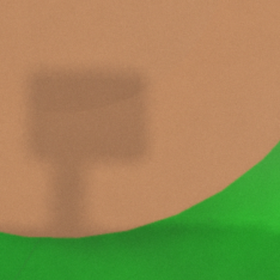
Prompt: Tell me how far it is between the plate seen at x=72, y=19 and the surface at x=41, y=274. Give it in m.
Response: 0.124 metres

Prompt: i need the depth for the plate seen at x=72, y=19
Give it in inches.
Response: 6.8 inches

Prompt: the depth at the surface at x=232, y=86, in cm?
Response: 16.1 centimetres

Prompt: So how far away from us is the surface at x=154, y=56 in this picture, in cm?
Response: 17.0 centimetres

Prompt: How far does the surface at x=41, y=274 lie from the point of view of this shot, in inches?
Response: 7.6 inches

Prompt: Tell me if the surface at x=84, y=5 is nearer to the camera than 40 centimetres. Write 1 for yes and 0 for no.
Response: 1

